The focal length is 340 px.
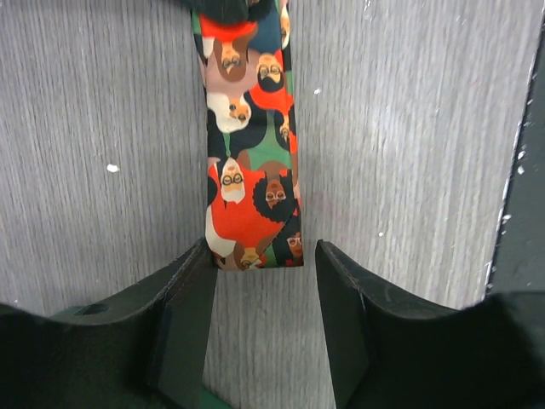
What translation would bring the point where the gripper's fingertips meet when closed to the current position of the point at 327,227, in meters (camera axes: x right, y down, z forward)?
(0.030, -0.008, 0.017)

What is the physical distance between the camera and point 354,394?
8.2cm

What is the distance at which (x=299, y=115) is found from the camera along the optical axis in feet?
0.50

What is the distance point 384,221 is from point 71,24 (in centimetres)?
16.9

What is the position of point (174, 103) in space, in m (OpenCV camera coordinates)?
(-0.045, -0.047, 0.153)

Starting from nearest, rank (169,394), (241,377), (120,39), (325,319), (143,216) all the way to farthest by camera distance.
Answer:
(169,394), (325,319), (120,39), (143,216), (241,377)

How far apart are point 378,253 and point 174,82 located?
128 mm

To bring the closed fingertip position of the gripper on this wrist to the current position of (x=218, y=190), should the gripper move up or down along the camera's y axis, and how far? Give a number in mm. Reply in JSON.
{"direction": "up", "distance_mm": 24}

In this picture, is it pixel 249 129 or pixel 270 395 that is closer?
pixel 249 129

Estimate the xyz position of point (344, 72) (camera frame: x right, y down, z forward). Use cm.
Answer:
(3.2, -6.0, 14.8)

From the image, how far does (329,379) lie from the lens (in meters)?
0.19

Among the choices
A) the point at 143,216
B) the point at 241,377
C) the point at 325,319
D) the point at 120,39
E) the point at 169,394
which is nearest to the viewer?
the point at 169,394

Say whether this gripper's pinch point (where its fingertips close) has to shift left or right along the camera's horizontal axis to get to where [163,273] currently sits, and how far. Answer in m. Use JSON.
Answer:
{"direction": "left", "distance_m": 0.030}

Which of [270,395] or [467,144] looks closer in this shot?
[467,144]

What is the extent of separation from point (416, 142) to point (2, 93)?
0.636ft

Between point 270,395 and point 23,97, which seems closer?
point 23,97

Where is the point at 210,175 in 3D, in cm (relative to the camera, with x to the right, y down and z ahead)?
(-2.5, -1.2, 13.4)

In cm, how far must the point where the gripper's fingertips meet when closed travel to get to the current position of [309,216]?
2.9

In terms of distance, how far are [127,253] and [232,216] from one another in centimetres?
7.5

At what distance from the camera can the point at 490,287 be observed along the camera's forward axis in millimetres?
172

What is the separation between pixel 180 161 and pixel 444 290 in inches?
5.88

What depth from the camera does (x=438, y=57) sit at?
0.14 meters

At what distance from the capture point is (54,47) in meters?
0.15

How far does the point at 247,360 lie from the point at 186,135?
0.413 ft

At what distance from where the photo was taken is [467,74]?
14.7 centimetres

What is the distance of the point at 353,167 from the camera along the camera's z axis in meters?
0.16

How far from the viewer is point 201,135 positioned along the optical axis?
0.16 metres
